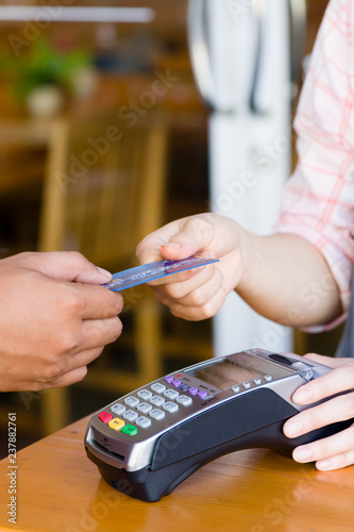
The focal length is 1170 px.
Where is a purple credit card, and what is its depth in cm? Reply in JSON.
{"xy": [153, 271], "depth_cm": 77.8}
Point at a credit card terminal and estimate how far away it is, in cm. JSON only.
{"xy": [200, 419], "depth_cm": 71.6}
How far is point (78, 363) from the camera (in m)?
0.84
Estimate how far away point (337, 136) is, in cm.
100.2
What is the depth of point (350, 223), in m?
1.02
